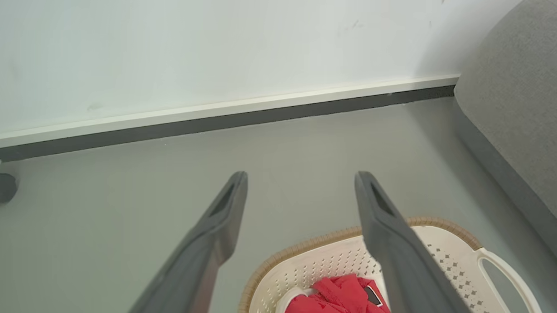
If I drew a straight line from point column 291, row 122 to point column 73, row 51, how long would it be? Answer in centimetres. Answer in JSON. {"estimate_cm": 40.7}
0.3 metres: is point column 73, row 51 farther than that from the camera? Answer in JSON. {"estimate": true}
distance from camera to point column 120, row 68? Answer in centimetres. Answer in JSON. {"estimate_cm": 47.6}
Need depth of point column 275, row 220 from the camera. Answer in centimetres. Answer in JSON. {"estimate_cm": 47.5}
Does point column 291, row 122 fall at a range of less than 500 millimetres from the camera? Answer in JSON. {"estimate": false}
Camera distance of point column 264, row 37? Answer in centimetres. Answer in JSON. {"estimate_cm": 48.3}
